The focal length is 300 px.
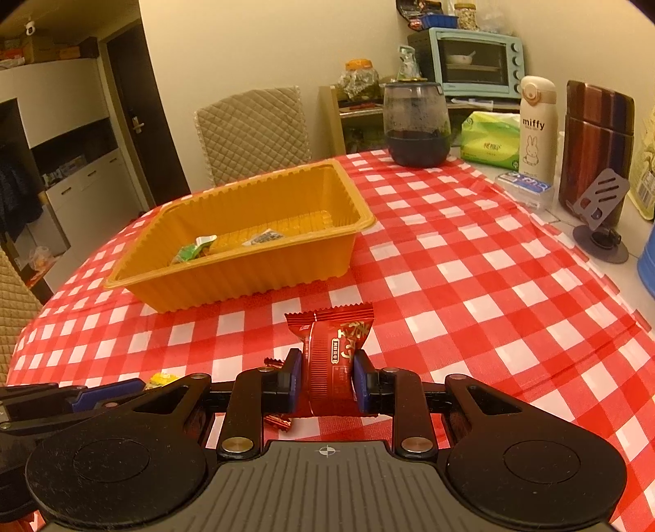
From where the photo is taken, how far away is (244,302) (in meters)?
0.298

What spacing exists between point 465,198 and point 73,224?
2556 mm

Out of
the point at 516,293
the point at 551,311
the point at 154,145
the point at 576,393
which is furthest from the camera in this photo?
the point at 154,145

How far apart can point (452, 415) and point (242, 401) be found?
5.9 cm

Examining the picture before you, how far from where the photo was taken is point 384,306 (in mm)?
262

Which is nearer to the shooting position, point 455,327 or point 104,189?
point 455,327

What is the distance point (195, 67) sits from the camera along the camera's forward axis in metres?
1.040

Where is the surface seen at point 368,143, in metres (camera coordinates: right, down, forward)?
(0.194, -0.655, 1.322)

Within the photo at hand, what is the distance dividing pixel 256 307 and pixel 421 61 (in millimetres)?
1264

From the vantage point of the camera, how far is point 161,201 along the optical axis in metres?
2.949

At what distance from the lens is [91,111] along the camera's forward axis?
6.096ft

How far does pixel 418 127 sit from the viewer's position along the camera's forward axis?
0.465 metres

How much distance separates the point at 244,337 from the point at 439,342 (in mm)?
164

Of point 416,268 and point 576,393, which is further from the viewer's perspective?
point 416,268

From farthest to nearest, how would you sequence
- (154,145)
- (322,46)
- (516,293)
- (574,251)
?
(154,145) > (322,46) > (574,251) > (516,293)

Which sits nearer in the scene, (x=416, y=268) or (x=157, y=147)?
(x=416, y=268)

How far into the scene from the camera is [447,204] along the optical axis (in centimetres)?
38.5

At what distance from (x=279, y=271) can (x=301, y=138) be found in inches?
39.62

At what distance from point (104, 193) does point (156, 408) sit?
296.4 centimetres

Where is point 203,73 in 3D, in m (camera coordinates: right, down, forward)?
(-0.561, -0.951, 1.063)

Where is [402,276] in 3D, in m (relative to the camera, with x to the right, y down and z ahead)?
(0.072, -0.006, 0.289)

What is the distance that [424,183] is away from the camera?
453mm

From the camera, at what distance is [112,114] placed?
2145mm
